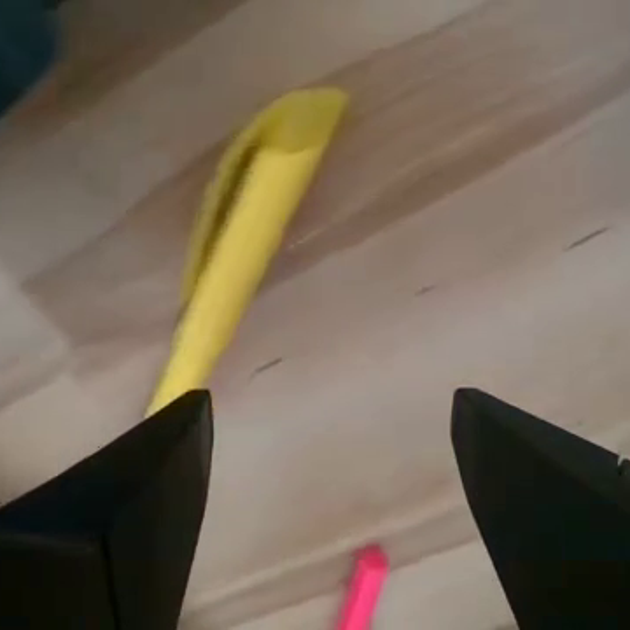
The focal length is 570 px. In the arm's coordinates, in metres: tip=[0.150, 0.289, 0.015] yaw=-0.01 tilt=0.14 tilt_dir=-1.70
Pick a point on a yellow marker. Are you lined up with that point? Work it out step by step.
Yellow marker: pixel (242, 223)
Where the gripper would land: (331, 340)
Error right in the picture ≈ -0.018 m
Error up in the picture ≈ 0.034 m
Picture right, in the arm's axes = (cos(yaw), sin(yaw)) = (cos(-0.01), sin(-0.01)) = (1.000, -0.010)
Picture up, in the arm's axes = (-sin(yaw), cos(yaw)) = (0.010, 1.000)
Move = error right · picture right + error up · picture up = -0.018 · (1.000, -0.010) + 0.034 · (0.010, 1.000) = (-0.018, 0.034) m
New position = tip + move = (0.150, 0.289) + (-0.018, 0.034) = (0.132, 0.323) m
Length of the move = √((-0.018)² + 0.034²) = 0.038 m
Lined up (within 0.02 m)? 0.038 ≥ 0.02, so no
